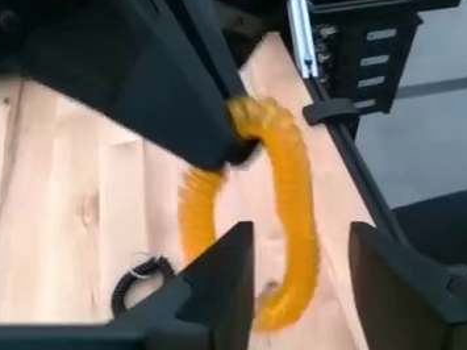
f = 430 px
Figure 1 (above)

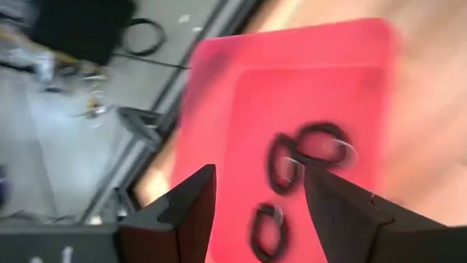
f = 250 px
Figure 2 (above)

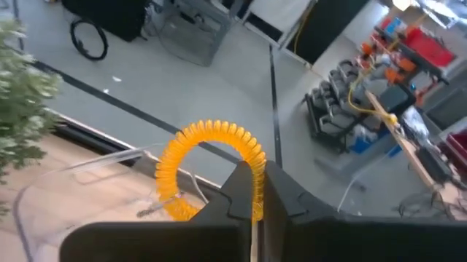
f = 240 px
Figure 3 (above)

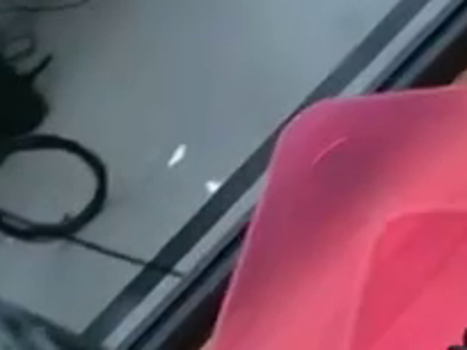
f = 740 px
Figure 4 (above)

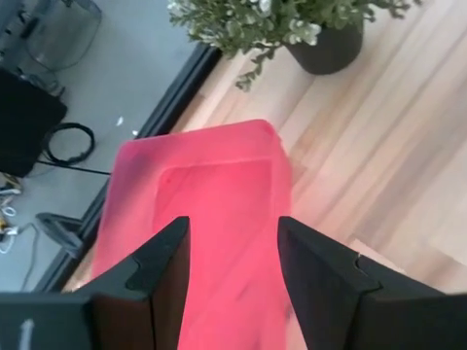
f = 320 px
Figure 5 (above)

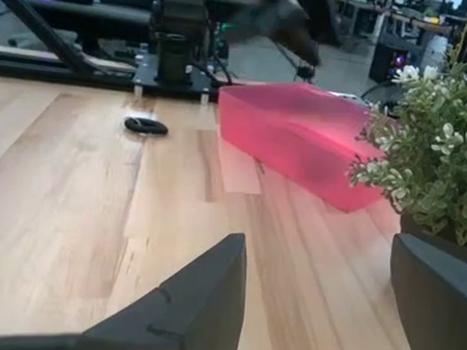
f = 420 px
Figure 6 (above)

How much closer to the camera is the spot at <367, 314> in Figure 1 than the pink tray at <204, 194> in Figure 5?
26.7 cm
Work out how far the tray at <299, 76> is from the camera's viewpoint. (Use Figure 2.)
26.6 cm
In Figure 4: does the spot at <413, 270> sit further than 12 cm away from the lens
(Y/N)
Y
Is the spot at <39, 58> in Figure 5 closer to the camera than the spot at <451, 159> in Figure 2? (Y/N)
N
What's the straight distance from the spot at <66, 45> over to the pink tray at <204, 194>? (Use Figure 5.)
254.2 cm
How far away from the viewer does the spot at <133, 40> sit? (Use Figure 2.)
190.2 cm
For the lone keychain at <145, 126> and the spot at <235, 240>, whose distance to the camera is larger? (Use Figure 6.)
The lone keychain at <145, 126>
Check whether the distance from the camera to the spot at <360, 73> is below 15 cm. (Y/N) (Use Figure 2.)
N
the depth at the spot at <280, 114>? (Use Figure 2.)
27.4 cm
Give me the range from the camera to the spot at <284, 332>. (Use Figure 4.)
28.4 cm
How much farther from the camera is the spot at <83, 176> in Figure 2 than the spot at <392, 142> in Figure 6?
186.8 cm
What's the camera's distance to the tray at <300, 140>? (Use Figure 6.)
48.0 cm
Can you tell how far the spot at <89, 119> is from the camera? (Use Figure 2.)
217.5 cm
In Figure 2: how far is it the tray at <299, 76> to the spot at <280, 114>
4.4 cm
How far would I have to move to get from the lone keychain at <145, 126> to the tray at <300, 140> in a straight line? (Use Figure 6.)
21.6 cm
